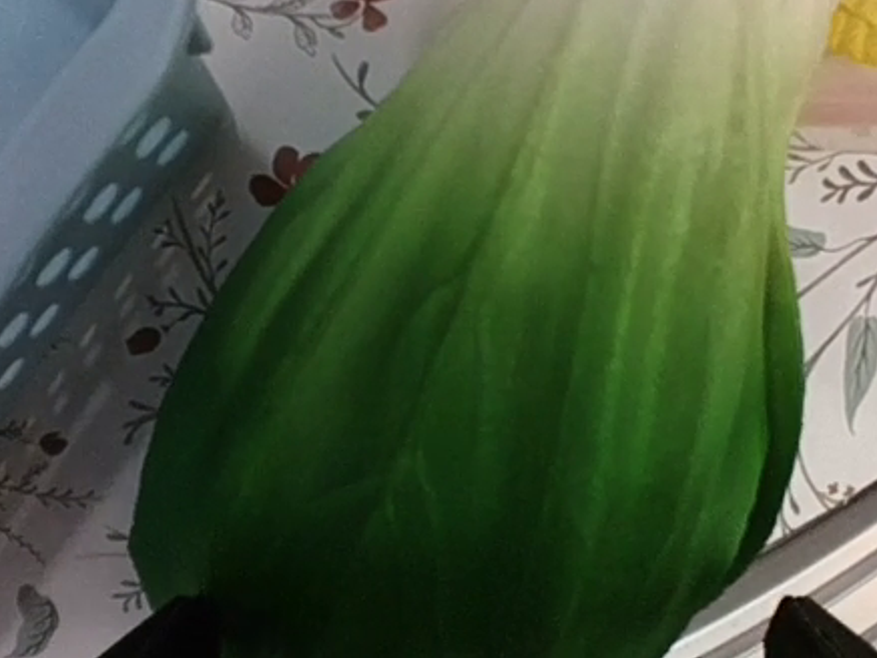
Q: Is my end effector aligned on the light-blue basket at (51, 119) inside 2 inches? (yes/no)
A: no
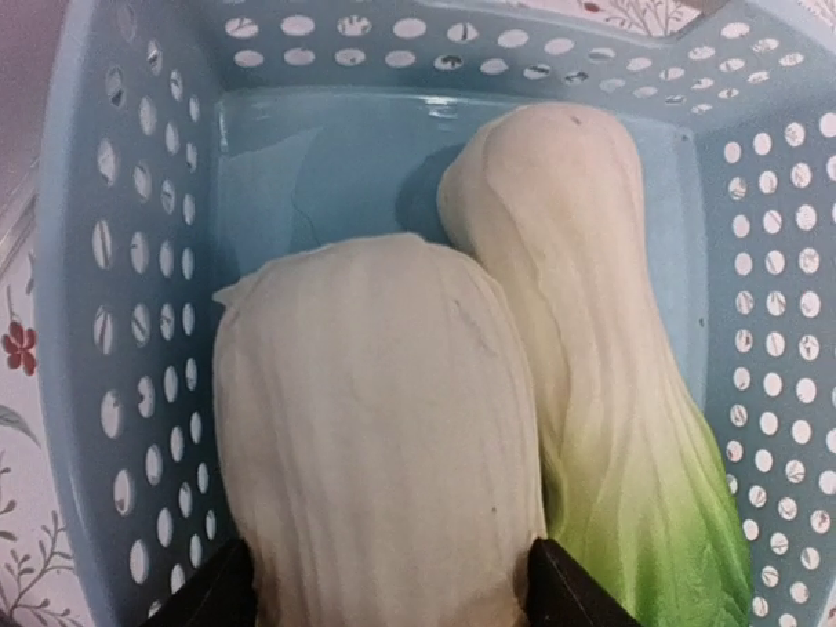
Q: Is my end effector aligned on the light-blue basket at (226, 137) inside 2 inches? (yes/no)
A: no
